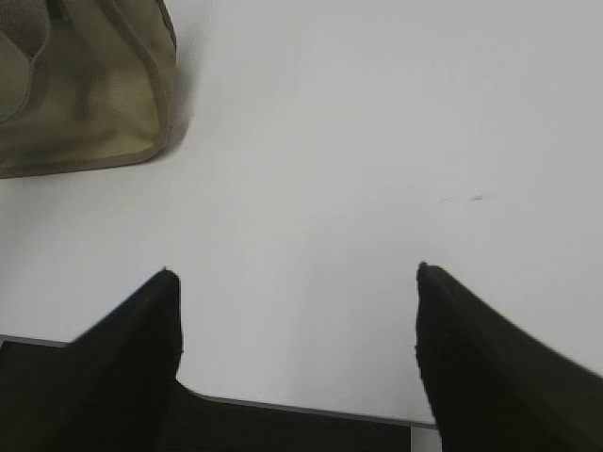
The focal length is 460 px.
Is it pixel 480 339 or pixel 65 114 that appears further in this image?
pixel 65 114

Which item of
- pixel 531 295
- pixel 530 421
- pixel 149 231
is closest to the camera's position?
pixel 530 421

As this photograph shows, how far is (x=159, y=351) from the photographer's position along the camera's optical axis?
0.333ft

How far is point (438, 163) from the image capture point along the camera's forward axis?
15.66 inches

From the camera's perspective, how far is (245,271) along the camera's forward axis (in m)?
0.358

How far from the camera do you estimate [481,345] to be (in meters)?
0.082

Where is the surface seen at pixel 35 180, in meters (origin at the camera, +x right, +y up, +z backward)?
(-0.242, 0.026, -0.421)

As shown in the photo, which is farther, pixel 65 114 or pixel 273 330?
pixel 65 114

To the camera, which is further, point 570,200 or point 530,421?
point 570,200

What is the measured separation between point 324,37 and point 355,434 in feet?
1.260

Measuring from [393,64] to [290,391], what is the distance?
326 millimetres

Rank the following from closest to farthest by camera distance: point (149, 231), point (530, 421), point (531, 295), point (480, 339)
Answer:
point (530, 421), point (480, 339), point (531, 295), point (149, 231)

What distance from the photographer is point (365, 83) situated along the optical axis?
0.456m

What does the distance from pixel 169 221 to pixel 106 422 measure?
0.322 metres

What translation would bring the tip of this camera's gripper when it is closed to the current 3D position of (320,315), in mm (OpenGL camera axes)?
(14, -52, -213)

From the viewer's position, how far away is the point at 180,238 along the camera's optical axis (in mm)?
378

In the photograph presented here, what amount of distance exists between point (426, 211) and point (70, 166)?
0.317m

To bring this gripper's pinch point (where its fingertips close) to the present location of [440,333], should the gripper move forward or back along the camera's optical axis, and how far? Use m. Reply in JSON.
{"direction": "back", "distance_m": 0.020}

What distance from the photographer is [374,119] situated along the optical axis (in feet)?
1.412

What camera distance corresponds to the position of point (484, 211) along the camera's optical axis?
0.368 m

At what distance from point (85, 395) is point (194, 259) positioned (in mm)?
302

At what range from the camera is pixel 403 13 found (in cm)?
50.9

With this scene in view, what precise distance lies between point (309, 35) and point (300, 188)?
0.656 feet

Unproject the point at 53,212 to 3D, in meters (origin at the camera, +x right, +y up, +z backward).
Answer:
(-0.216, -0.003, -0.401)

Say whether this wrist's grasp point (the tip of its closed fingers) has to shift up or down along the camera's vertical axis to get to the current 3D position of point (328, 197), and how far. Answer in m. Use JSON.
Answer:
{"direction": "up", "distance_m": 0.035}

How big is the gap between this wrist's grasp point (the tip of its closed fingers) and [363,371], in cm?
21.2

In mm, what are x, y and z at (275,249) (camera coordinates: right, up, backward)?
(-22, -32, -366)
